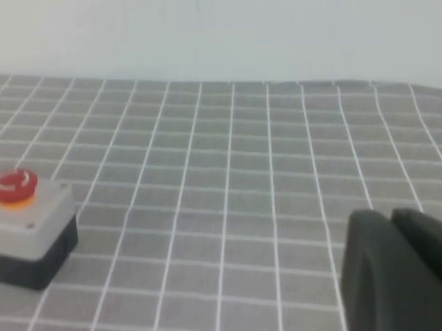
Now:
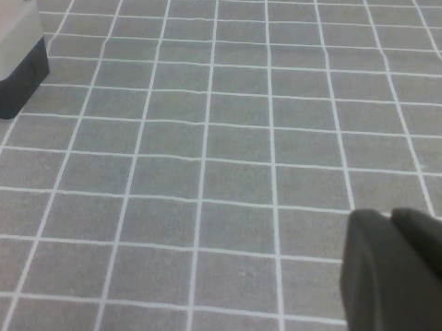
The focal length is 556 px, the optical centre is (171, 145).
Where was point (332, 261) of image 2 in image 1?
out of view
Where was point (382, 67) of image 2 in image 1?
hidden
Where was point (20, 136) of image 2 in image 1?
[51, 309]
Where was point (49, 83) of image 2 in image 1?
[77, 253]
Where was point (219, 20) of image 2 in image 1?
[229, 191]
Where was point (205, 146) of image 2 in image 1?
[218, 321]
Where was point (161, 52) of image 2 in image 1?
[177, 222]
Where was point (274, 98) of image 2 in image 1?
[281, 272]
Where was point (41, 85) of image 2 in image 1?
[71, 255]
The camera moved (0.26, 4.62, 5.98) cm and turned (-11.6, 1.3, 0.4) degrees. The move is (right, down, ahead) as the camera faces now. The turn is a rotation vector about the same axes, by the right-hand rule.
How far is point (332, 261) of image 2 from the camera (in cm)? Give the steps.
In image 1: out of view, so can't triangulate
Estimated depth ≈ 32.1 cm
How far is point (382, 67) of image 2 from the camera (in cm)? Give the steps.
In image 1: hidden, so can't triangulate
Estimated depth ≈ 46.4 cm
